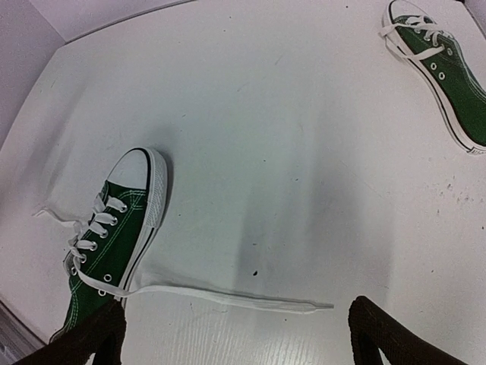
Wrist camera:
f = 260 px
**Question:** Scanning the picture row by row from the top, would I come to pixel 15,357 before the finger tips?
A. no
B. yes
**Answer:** A

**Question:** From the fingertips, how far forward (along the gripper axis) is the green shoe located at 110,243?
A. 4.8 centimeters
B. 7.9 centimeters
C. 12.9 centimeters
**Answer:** C

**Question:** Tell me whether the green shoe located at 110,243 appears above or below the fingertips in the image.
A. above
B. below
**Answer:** A

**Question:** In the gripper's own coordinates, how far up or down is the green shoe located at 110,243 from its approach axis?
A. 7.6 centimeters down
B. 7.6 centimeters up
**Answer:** A

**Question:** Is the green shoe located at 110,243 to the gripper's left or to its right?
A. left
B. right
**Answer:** A

